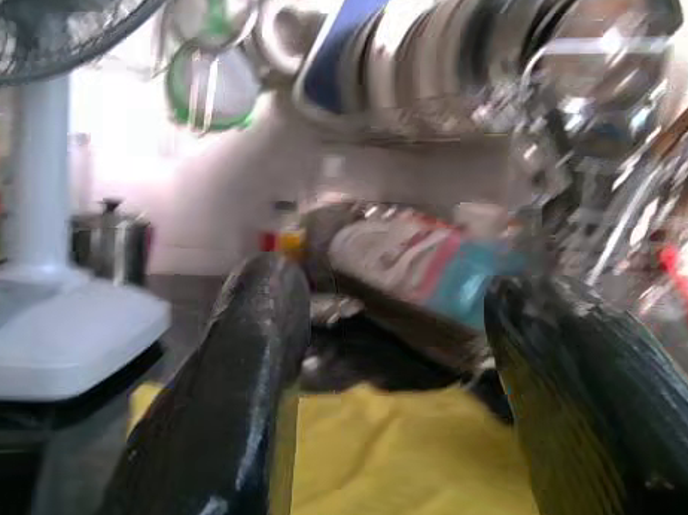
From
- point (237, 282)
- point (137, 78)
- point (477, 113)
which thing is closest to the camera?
point (237, 282)

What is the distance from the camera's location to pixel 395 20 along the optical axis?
737mm

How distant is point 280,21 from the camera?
82.2 cm

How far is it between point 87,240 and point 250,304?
66.1 centimetres

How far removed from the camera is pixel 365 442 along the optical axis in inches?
14.54

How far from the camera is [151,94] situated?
826 millimetres

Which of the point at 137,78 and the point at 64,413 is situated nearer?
the point at 64,413

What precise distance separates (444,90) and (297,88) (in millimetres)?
261

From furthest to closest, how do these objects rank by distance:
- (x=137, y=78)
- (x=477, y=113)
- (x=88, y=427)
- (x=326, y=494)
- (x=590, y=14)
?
(x=137, y=78) > (x=477, y=113) > (x=590, y=14) > (x=88, y=427) > (x=326, y=494)

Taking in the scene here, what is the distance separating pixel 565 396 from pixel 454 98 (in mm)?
611

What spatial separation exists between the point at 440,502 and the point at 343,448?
0.073 m

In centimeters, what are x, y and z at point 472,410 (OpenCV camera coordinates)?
(9.3, 11.1, 43.4)

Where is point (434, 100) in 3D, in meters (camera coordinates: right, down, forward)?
(0.100, -0.174, 0.670)

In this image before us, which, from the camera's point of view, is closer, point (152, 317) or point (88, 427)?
point (88, 427)

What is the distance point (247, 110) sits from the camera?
0.834 meters

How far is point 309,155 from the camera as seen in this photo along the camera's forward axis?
3.072 feet

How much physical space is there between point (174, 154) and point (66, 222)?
323mm

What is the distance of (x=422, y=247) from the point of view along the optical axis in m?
0.594

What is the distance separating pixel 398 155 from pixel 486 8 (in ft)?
1.376

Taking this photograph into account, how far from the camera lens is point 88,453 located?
0.349 meters

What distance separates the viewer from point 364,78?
793mm

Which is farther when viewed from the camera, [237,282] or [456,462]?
[456,462]

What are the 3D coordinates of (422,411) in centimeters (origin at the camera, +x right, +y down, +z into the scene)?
(5.6, 11.0, 42.7)
